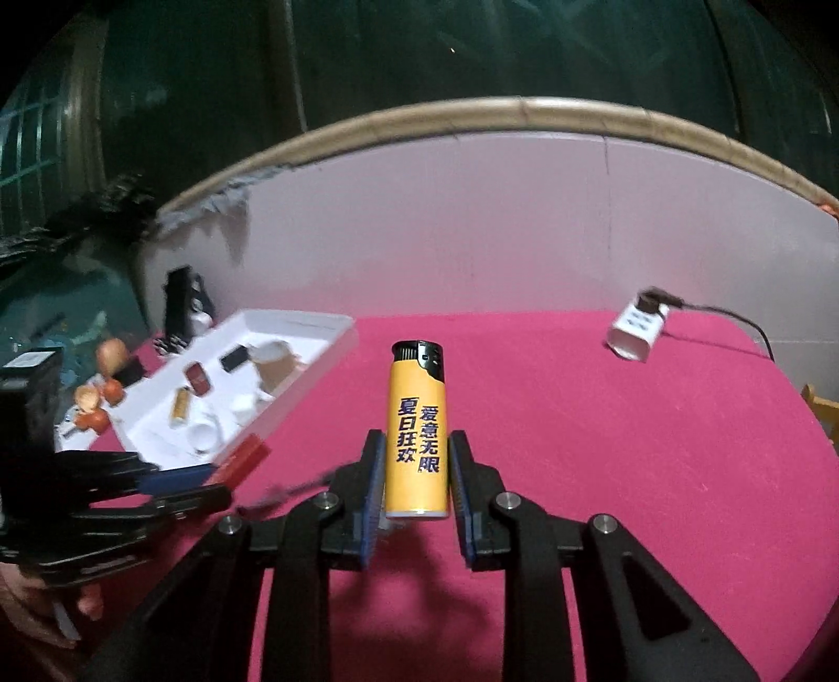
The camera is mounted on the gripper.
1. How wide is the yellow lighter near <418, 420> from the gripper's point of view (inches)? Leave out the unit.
0.8
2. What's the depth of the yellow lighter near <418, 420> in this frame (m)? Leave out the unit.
0.111
